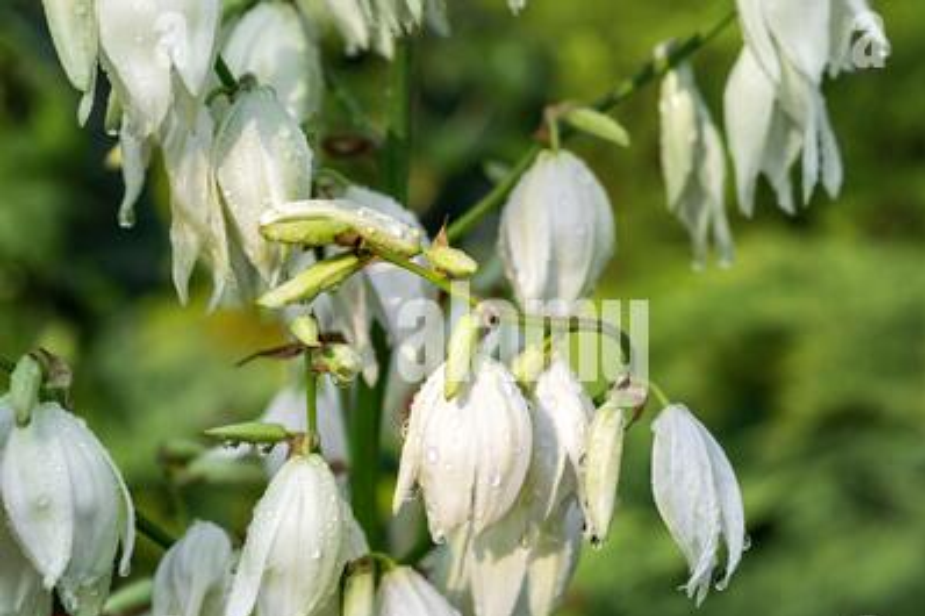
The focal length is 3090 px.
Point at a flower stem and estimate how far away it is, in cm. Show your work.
Pixel: (568, 131)
Endpoints: (447, 233), (735, 12)
Span in pixels = √((735 - 447)² + (233 - 12)²) = 363 px
Real span ≈ 9.5 cm
Depth = focal length · real span / span in pixels = 3090 · 9.5 / 363 = 80.9 cm
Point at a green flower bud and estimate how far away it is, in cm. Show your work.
Pixel: (312, 282)
Endpoints: (261, 305), (361, 259)
Span in pixels = √((361 - 261)² + (305 - 259)²) = 110 px
Real span ≈ 2.5 cm
Depth = focal length · real span / span in pixels = 3090 · 2.5 / 110 = 70.2 cm
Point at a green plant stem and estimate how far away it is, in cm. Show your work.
Pixel: (361, 394)
Endpoints: (370, 542), (407, 40)
Span in pixels = √((407 - 370)² + (542 - 40)²) = 503 px
Real span ≈ 13.3 cm
Depth = focal length · real span / span in pixels = 3090 · 13.3 / 503 = 81.7 cm
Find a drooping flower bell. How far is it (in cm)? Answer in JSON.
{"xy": [291, 559], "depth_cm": 70.8}
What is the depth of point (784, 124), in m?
0.80
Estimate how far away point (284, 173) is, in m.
0.72
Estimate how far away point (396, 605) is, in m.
0.74
